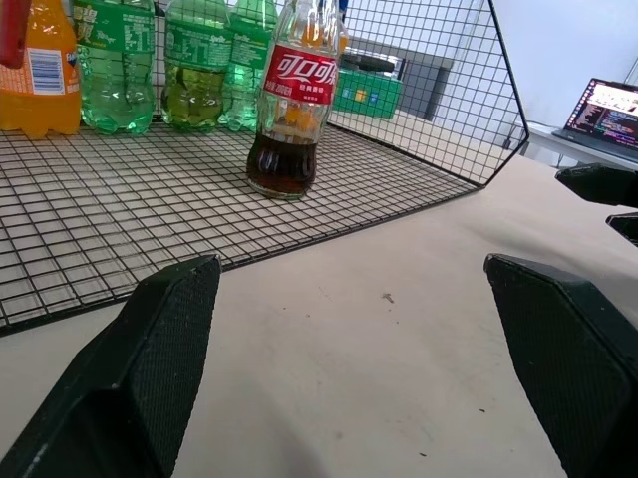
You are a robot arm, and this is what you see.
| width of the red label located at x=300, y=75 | 3.3 cm |
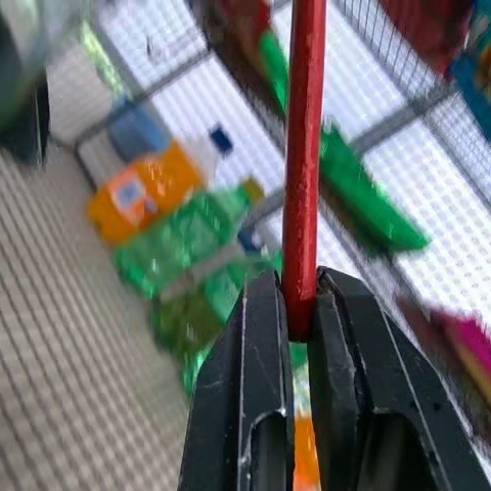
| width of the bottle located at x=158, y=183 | 6.3 cm |
